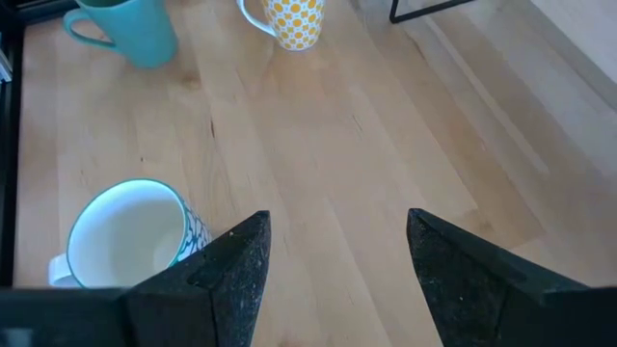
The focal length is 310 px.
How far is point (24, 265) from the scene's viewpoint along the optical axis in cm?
32.0

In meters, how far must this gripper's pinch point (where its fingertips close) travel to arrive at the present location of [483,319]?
0.052

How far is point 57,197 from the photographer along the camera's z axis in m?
0.351

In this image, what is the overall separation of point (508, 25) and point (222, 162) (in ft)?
1.398

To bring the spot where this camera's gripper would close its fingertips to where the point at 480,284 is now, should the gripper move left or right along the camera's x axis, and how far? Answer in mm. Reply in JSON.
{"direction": "right", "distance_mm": 28}

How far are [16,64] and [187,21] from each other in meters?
0.244

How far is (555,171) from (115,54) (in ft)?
1.885

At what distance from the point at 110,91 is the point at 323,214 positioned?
0.328m

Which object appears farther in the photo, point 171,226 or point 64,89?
point 64,89

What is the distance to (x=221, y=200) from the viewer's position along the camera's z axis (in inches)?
13.38

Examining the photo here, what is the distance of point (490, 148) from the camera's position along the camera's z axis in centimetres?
35.0

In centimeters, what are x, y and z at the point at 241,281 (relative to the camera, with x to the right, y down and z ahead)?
(-1.5, 2.4, 7.1)

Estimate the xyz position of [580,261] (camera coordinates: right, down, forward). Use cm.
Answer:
(26.2, 8.4, 29.6)

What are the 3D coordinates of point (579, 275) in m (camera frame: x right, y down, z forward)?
(0.257, 0.095, 0.292)

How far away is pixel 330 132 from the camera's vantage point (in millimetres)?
369

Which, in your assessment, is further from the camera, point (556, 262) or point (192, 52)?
point (192, 52)

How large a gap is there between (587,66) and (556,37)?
2.20 inches

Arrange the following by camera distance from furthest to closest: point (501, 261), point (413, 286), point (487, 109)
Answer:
point (487, 109)
point (413, 286)
point (501, 261)

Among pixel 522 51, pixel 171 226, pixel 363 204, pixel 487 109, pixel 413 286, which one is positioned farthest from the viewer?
pixel 522 51

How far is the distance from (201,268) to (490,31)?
499 mm

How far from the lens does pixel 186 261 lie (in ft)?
0.223

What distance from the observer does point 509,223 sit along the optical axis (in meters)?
0.315

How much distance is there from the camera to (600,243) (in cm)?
30.2

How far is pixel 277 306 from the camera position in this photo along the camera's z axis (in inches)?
11.53

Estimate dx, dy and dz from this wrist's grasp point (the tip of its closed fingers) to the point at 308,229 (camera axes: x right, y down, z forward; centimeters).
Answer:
(-0.9, 3.9, 21.2)

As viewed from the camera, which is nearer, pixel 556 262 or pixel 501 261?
pixel 501 261

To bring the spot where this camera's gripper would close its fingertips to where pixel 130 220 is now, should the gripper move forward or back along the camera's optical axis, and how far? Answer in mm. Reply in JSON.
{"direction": "forward", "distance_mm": 130}
